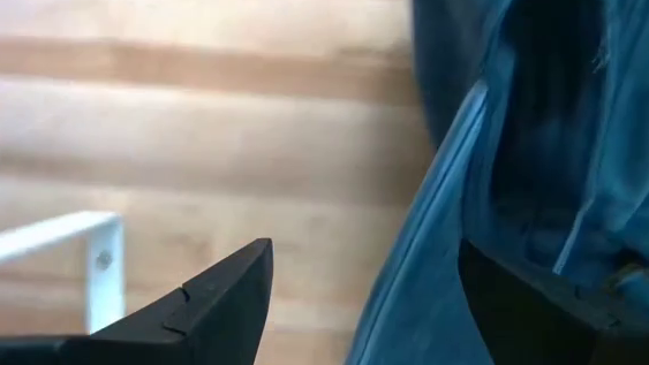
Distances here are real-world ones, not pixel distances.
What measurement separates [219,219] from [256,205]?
0.017 meters

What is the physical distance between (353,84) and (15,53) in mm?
141

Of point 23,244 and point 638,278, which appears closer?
point 638,278

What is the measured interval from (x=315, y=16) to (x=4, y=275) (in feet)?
0.582

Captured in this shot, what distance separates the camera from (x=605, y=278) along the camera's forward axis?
14.4 cm

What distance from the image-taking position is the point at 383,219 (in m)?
0.162

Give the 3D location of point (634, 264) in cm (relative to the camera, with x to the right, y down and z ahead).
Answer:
(12.3, 3.3, 14.2)

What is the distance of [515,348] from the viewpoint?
0.077 metres

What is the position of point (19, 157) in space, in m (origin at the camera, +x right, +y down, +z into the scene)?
(-0.131, -0.011, 0.163)

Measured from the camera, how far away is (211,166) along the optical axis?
0.529 ft

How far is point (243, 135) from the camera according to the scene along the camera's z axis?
159 mm

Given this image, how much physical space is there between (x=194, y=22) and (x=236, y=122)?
0.044 metres

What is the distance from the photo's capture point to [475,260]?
0.305ft

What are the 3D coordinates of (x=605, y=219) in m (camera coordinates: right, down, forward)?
(0.106, 0.014, 0.136)

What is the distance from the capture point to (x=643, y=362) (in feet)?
0.159

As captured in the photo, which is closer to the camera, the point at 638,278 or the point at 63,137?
the point at 638,278

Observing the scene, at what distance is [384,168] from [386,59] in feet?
0.150

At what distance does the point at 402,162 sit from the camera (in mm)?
159

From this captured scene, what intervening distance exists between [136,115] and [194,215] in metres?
0.049

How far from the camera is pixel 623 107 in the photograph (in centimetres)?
13.3
